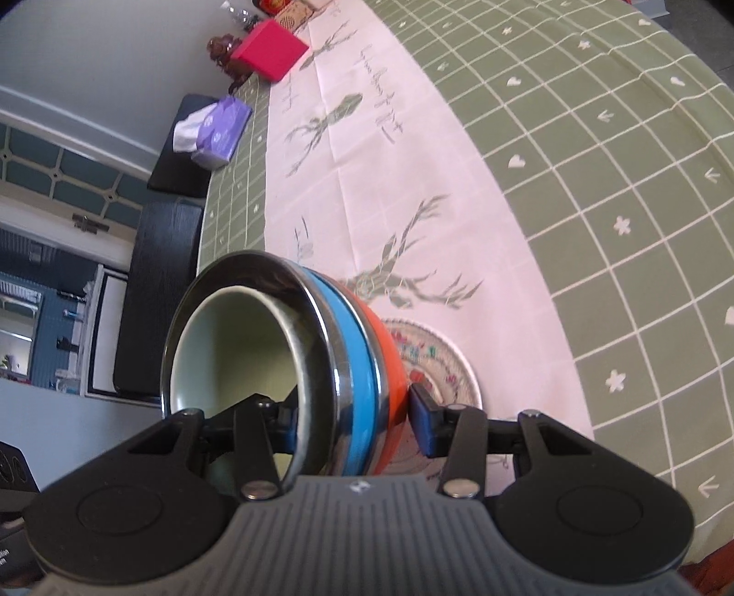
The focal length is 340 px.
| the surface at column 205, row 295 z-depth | 0.149 meters |
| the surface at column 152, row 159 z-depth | 1.125 meters |
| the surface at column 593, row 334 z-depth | 0.189 meters |
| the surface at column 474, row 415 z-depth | 0.094 meters |
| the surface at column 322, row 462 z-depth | 0.101 meters |
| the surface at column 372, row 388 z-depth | 0.113 meters |
